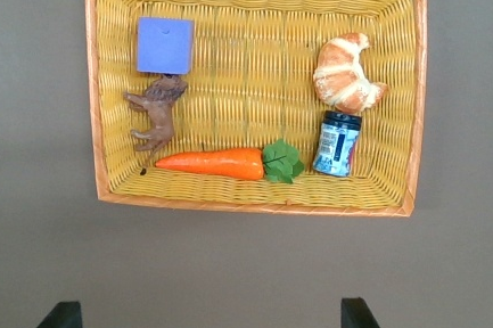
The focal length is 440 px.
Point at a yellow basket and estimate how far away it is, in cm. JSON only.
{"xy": [264, 21], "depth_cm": 56.2}
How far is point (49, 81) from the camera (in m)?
0.58
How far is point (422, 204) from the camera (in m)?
0.60
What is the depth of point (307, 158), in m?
0.59
